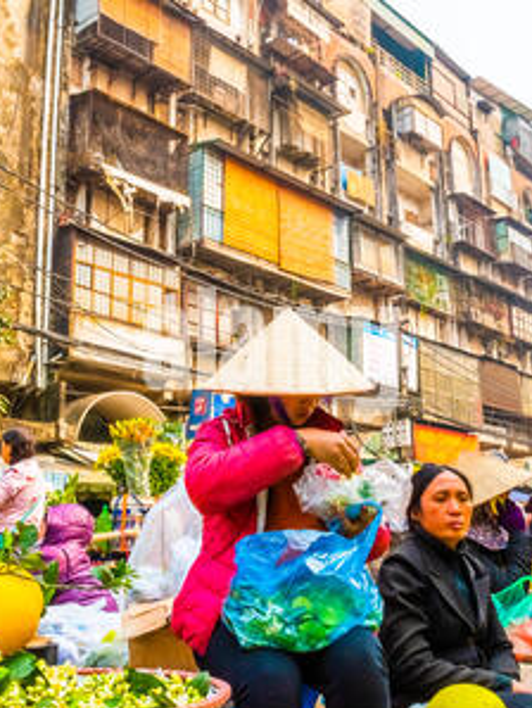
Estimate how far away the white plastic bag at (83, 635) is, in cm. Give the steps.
Edge pixels: (38, 635), (124, 635)
Actual size ~ 37.0 cm
Size in pixels = 124 - 38 = 86 px
Focal length ~ 710 px
Depth = focal length * actual size / size in pixels = 710 * 37.0 / 86 = 305.5 cm
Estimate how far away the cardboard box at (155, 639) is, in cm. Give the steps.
Edge pixels: (128, 660), (195, 660)
Actual size ~ 24.1 cm
Size in pixels = 195 - 128 = 67 px
Depth = focal length * actual size / size in pixels = 710 * 24.1 / 67 = 255.4 cm
